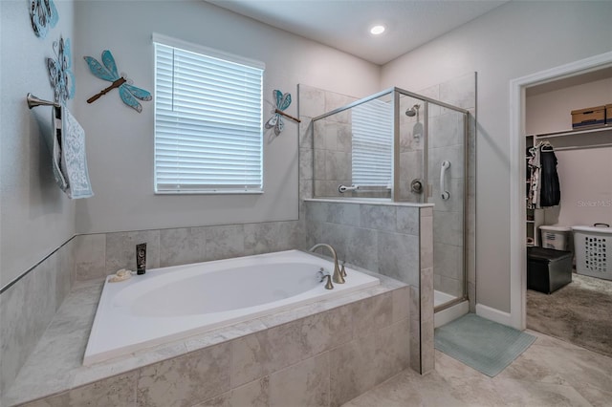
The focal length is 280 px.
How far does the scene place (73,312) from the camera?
1.37 meters

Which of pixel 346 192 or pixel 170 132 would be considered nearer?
pixel 170 132

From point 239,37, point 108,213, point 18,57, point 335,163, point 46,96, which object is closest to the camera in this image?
point 18,57

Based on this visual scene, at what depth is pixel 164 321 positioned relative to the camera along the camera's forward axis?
117 centimetres

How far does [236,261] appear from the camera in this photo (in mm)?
2221

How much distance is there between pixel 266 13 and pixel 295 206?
1.70 meters

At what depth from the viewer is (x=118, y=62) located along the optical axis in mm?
1911

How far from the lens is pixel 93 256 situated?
6.11 feet

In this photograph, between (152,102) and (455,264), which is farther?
(455,264)

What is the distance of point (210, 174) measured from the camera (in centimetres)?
225

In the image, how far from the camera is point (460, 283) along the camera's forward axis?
2.54m

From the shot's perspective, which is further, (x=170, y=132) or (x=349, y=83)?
(x=349, y=83)

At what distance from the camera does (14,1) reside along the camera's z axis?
2.88 feet

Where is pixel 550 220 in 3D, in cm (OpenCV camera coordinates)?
(361, 25, 407)

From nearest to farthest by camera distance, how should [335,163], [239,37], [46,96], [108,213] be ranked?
1. [46,96]
2. [108,213]
3. [239,37]
4. [335,163]

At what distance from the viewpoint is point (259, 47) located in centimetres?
246

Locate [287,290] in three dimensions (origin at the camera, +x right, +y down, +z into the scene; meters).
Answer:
(-0.15, 0.70, 2.20)

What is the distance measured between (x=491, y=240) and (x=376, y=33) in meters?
2.19

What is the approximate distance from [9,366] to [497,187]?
2.98m

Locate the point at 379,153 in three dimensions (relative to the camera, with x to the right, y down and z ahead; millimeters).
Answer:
(600, -412, 2260)

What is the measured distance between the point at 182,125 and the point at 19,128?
4.08 feet

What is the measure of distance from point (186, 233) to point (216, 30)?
167 cm

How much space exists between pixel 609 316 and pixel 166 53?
4.31 meters
